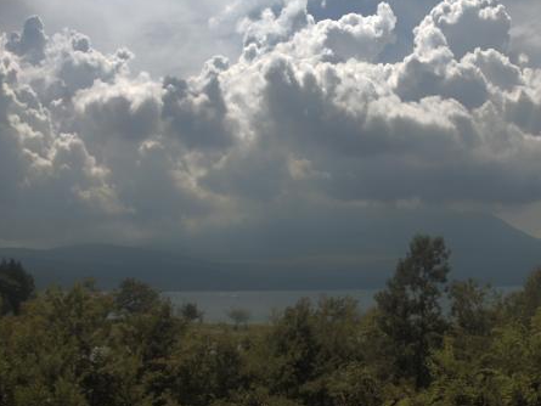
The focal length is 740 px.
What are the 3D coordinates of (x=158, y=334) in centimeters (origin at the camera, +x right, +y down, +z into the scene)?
(-416, 491, 2787)

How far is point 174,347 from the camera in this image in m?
26.3

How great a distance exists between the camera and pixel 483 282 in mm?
45250

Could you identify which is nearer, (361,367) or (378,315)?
(361,367)

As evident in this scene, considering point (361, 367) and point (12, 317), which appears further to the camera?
point (12, 317)

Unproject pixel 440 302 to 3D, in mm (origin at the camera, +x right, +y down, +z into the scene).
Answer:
(9674, 5634, 42039)

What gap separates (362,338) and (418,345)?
5000 millimetres

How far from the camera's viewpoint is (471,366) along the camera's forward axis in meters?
15.3

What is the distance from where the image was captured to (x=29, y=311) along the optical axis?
102 ft

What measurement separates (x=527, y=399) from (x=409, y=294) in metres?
30.4

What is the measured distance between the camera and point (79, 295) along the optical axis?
1014 inches

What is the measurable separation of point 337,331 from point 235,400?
14655 mm

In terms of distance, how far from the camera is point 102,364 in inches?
761

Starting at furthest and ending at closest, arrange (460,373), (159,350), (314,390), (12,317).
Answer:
(12,317)
(159,350)
(314,390)
(460,373)

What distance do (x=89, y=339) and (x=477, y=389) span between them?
12.5 m

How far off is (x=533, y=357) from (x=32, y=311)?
22.3 meters

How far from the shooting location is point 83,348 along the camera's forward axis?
839 inches

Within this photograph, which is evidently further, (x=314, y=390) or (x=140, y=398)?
(x=314, y=390)

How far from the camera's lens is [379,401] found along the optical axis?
45.9 ft

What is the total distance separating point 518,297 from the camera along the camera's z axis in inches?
1778

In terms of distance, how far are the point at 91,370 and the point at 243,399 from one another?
16.7 feet

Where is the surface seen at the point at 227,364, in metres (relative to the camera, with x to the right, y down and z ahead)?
(-1.29, 4.90, 22.73)

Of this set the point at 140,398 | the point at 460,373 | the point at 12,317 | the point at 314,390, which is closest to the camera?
the point at 460,373
